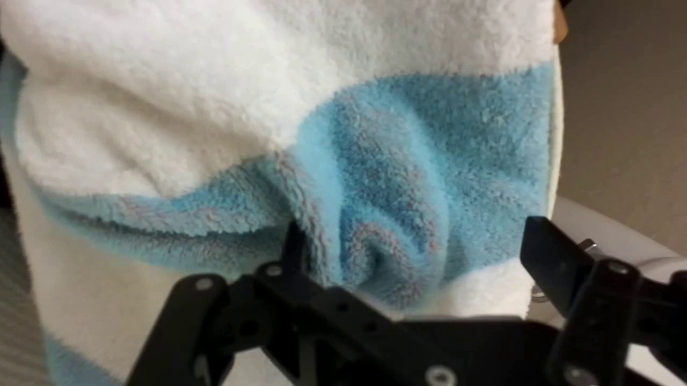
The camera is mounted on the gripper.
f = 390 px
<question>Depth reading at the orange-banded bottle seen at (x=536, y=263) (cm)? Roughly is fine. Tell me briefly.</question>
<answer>I can't see the orange-banded bottle here.</answer>
<question>How far back from the lens is the spot at pixel (x=375, y=170) (cm)? Roughly is fine. Answer in a sentence.</question>
<answer>From the viewpoint of this photo, the spot at pixel (x=375, y=170) is 15 centimeters away.</answer>
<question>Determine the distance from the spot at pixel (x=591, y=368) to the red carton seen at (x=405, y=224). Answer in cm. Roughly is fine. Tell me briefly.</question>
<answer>There isn't a red carton in this view.</answer>
<question>Point to the towel.</question>
<answer>(x=386, y=139)</answer>
<question>need distance the spot at pixel (x=482, y=325) to the spot at pixel (x=243, y=196)
Answer in cm. Roughly is fine. Answer in a sentence.</question>
<answer>The actual distance between the spot at pixel (x=482, y=325) and the spot at pixel (x=243, y=196) is close to 9 centimeters.</answer>
